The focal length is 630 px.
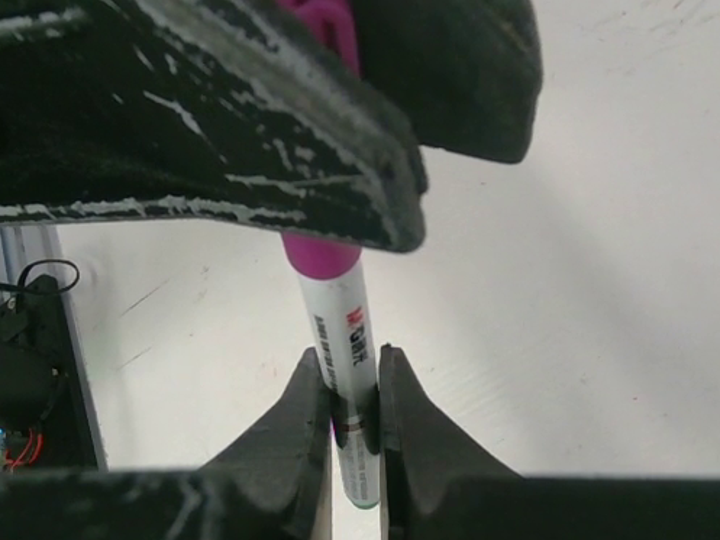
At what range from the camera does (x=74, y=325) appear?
50.0cm

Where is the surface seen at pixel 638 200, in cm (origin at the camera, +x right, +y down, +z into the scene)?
(15.1, -3.8, 33.8)

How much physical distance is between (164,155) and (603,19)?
1.265ft

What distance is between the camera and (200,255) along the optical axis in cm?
46.2

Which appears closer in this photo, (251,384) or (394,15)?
(394,15)

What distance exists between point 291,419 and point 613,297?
10.76 inches

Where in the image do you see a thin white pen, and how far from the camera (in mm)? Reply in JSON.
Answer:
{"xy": [345, 320], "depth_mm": 101}

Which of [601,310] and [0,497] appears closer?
[0,497]

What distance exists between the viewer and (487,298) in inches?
14.04

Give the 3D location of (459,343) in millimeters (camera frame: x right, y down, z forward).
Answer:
(57, 42, 355)

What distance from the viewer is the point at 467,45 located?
0.06 meters

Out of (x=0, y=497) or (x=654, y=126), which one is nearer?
(x=0, y=497)

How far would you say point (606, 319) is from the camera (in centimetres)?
32.5

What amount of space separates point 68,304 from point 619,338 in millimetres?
418

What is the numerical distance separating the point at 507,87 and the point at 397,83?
0.038ft

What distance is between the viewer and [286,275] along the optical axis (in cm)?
42.3

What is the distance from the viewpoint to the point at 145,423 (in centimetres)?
43.4

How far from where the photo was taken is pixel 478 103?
66 millimetres
